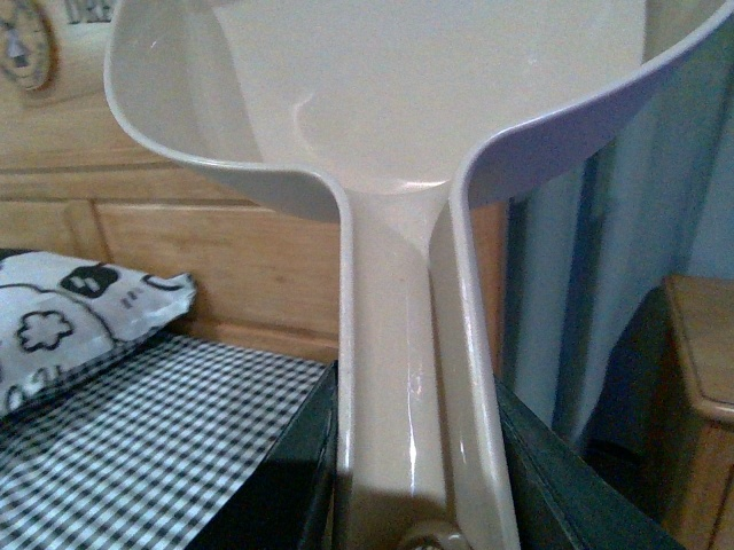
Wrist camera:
Depth to the cream dustpan at <390, 138>, please. In centimeters, please.
Somewhere near 19.2 cm.
distance from camera to point <695, 470>, in centimeters?
The camera is 52.1 cm from point <695, 470>.
What's the z-distance of the patterned pillow at <69, 325> from the camera, in centimeters?
Around 64.4 cm.
Point <540, 37> is how far from the camera, in centimeters?
Its depth is about 18.0 cm.
What's the camera's distance to the wooden headboard at <229, 251>, in centimeters?
Looks like 73.0 cm.
How far off is point <59, 458> from whoever took this picture, in centimeters?
51.9 cm or so.
Let me know whether point <463, 71> is farther from the camera than 31 cm. (Y/N)
N
Compute the norm of the vector from the patterned pillow at <69, 325> to the wooden headboard at <229, 251>. In centimeters, please.
My estimate is 24.8 cm.
